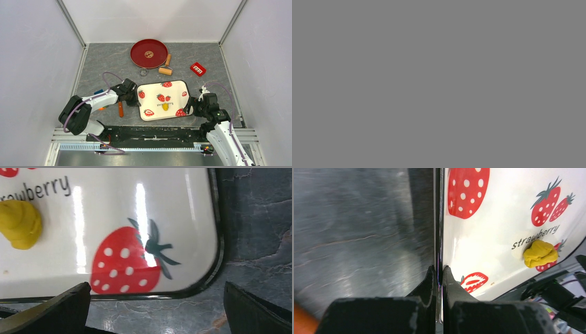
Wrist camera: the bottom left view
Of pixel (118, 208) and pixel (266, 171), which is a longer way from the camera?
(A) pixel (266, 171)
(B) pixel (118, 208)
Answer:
B
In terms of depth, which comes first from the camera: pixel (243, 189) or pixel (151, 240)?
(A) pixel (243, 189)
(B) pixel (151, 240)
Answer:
A
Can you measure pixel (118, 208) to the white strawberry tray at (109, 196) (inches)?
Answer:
0.5 inches
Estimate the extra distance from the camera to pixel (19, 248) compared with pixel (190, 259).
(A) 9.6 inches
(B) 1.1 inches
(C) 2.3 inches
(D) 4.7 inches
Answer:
C
